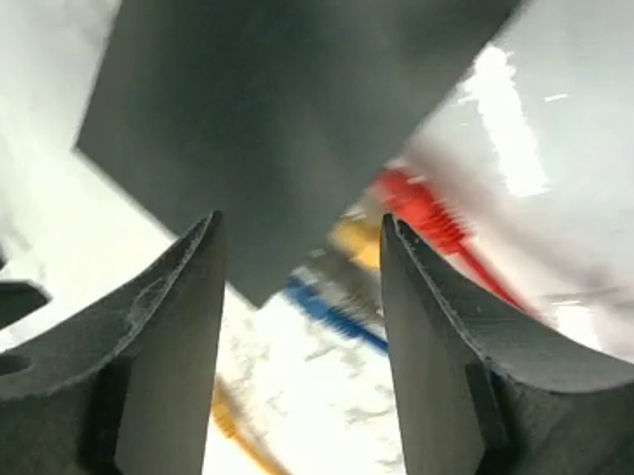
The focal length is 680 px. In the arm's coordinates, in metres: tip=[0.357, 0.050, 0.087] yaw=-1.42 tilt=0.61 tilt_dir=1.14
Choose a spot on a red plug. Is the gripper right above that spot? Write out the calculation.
Red plug: pixel (406, 195)
Going straight down, the gripper lands at: (397, 128)
Gap right in the image: about 0.001 m
Gap up in the image: about -0.028 m
Image right, in the arm's axes = (cos(yaw), sin(yaw)) = (cos(-1.42), sin(-1.42)) = (0.150, -0.989)
Image up, in the arm's axes = (-sin(yaw), cos(yaw)) = (0.989, 0.150)
Move = gap right * image right + gap up * image up = 0.001 * (0.150, -0.989) + (-0.028) * (0.989, 0.150) = (-0.028, -0.005) m
Target = tip + move = (0.357, 0.050) + (-0.028, -0.005) = (0.329, 0.045) m
Length of the move = sqrt((-0.028)^2 + (-0.005)^2) = 0.028 m
Lined up (within 0.02 m)? 0.028 >= 0.02, so no
